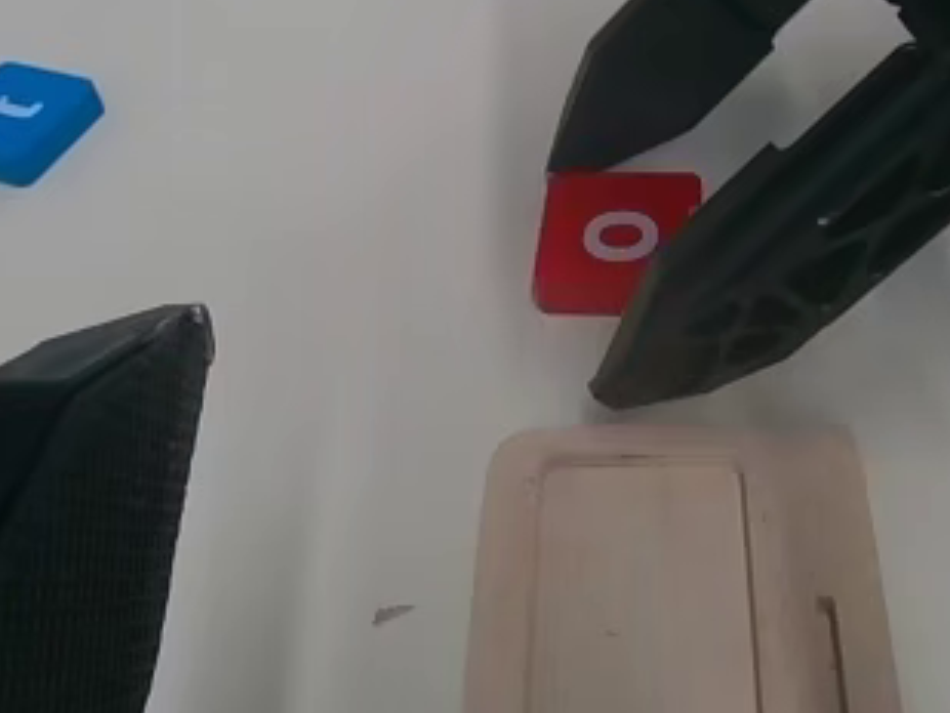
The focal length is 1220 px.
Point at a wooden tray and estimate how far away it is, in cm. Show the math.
Position in the image: (665, 671)
Edge pixels: (465, 696), (896, 696)
Span in the image = 896 - 465 = 431 px
Physical span ≈ 6.7 cm
Depth = focal length · physical span / span in the image = 1220 · 6.7 / 431 = 19.0 cm
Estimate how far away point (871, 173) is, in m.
0.18
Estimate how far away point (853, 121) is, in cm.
18.1
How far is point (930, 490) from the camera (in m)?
0.21
